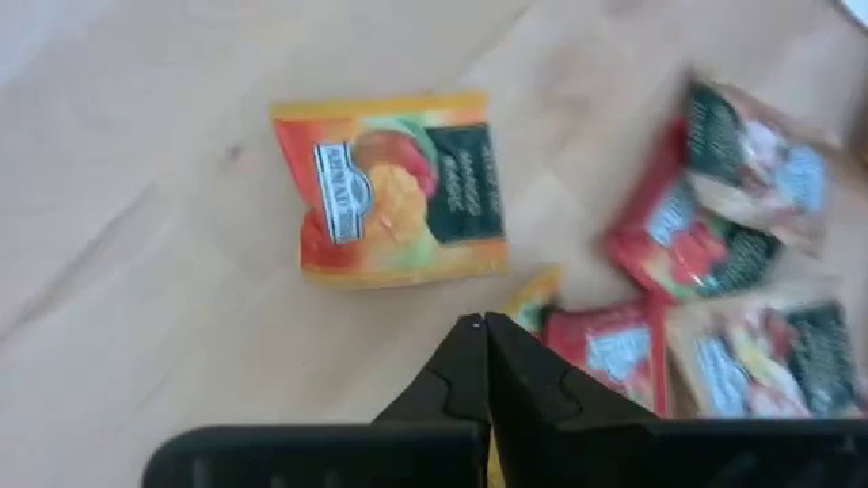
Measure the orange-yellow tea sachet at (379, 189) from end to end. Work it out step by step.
Physical size ~ 6.7 cm
Endpoints: (304, 199), (495, 174)
Apparent size = sqrt((495 - 304)**2 + (199 - 174)**2) = 193 px
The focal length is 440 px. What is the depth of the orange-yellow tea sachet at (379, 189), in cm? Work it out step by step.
Depth = focal length * physical size / apparent size = 440 * 6.7 / 193 = 15.3 cm
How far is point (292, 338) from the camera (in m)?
0.15
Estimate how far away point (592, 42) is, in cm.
17.2
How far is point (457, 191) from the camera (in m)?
0.16
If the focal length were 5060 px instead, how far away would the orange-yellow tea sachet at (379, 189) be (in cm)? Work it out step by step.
Depth = focal length * physical size / apparent size = 5060 * 6.7 / 193 = 175.7 cm
